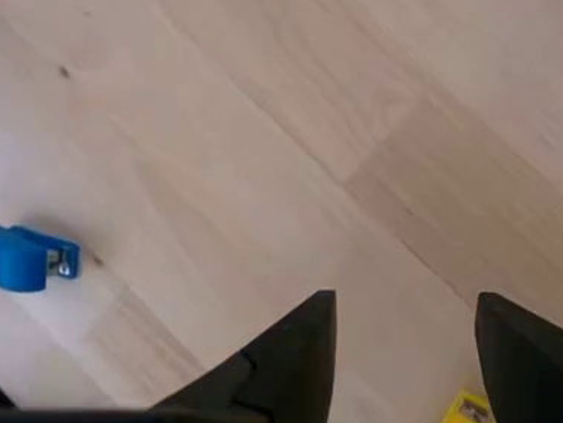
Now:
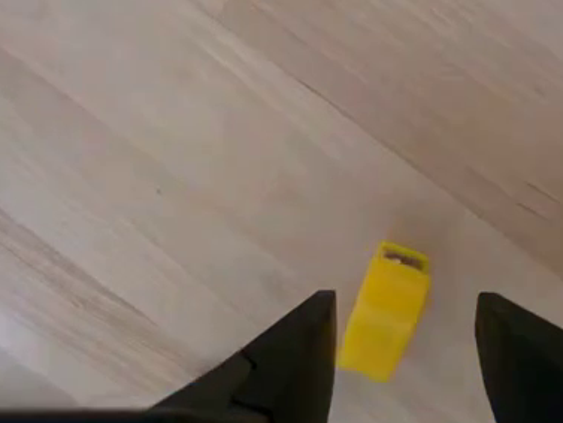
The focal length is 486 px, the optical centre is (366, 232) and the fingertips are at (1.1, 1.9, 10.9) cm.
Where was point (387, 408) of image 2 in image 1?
out of view
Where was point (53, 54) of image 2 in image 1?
[208, 193]
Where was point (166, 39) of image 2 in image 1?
[300, 196]
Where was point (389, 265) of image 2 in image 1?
[464, 420]
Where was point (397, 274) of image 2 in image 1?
out of view
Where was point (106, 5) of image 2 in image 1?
[257, 163]
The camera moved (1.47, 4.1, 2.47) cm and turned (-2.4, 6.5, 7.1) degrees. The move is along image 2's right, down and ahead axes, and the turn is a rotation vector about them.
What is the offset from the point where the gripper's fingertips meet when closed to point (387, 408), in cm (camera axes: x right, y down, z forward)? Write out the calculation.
Same point in image 1: out of view, so can't triangulate
Estimated depth: about 15.8 cm
Right of the camera = (x - centre x) * depth / focal length = (387 - 366) * 15.8 / 486 = 0.7 cm
Down from the camera = (y - centre y) * depth / focal length = (408 - 232) * 15.8 / 486 = 5.7 cm
From the fingertips = (right, down, depth) - fingertips = (0.7, 5.7, 15.8) - (1.1, 1.9, 10.9) = (-0.4, 3.8, 4.9) cm
If I closed now, would that point be between the fingertips? no
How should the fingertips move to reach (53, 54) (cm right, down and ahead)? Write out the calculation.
Same point in image 1: (208, 193)
Lens distortion: small
Corrected for the turn = (208, 193) rotated by (2.4, -6.5, -7.1) degrees = (139, 195)
Disparity in y = 195 - 54 = 141 px
Pixels from centre = 195 - 232 = -37 px
Depth = (focal length * move down - pixels from centre * move ahead) / disparity = (486 * 4.1 - (-37) * 2.47) / 141 = (1992.6 - (-91.39)) / 141 = 2083.99 / 141 = 14.8 cm
Right of the camera: about -9.7 cm
Down from the camera: about -5.5 cm
From the fingertips = (right, down, depth) - fingertips = (-9.7, -5.5, 14.8) - (1.1, 1.9, 10.9) = (-10.8, -7.4, 3.9) cm
If I closed now, would that point be between the fingertips? no
